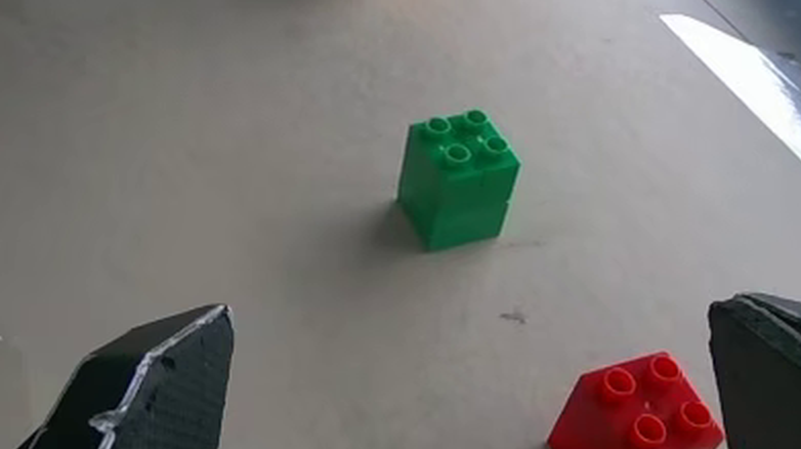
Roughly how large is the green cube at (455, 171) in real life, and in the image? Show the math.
Physical size ≈ 4.8 cm
Opposite edges: (442, 117), (473, 241)
Size in the image = √((473 - 442)² + (241 - 117)²) = 128 px
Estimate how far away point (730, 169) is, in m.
0.363
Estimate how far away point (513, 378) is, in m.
0.269
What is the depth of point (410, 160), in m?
0.295
